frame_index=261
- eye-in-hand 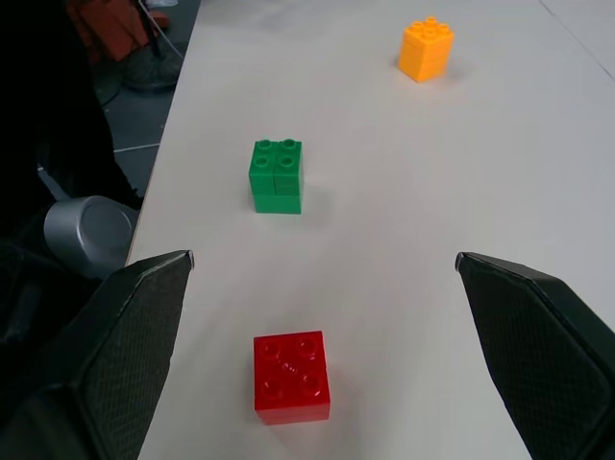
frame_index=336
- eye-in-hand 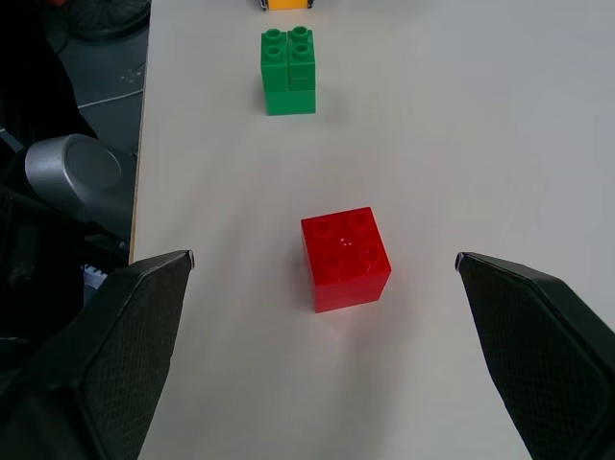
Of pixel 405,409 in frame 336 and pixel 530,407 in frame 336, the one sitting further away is pixel 405,409 in frame 336.
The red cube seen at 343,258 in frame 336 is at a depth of fifteen centimetres.
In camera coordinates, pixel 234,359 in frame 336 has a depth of sixteen centimetres.
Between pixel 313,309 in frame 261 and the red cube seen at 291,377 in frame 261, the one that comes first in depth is the red cube seen at 291,377 in frame 261.
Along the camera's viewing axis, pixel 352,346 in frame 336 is seventeen centimetres out.
